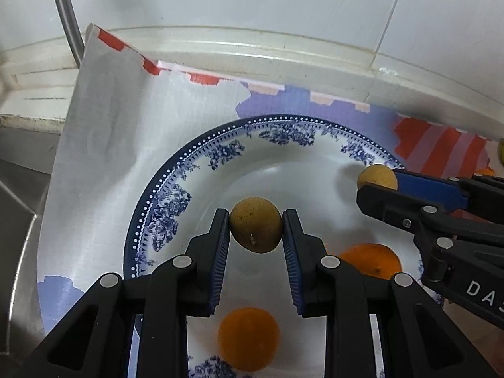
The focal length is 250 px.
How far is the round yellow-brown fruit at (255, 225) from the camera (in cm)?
11.8
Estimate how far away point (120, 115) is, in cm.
15.7
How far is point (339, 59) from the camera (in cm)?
20.4
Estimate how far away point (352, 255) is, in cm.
11.6
